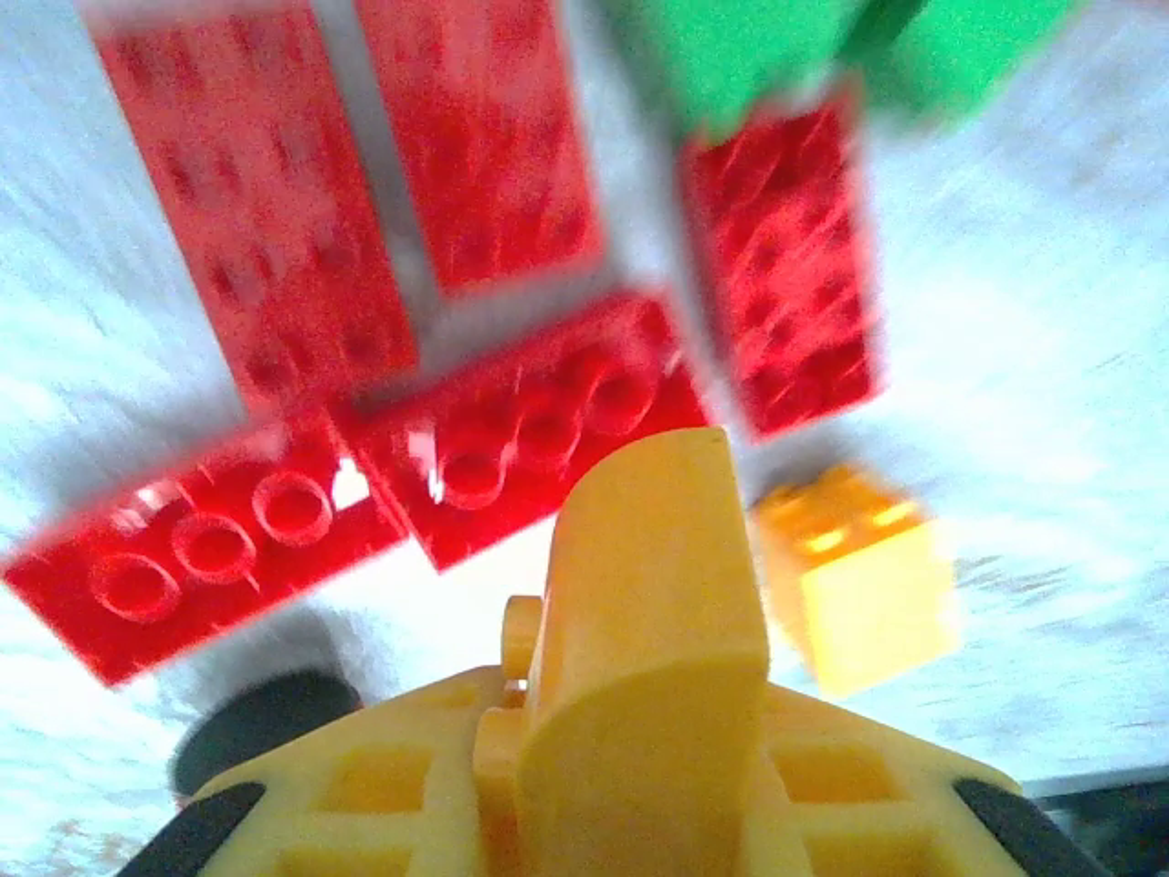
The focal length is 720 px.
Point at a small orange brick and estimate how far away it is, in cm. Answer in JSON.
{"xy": [855, 576], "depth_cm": 15.5}
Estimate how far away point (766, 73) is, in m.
0.116
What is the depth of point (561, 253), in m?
0.129
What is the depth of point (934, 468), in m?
0.189
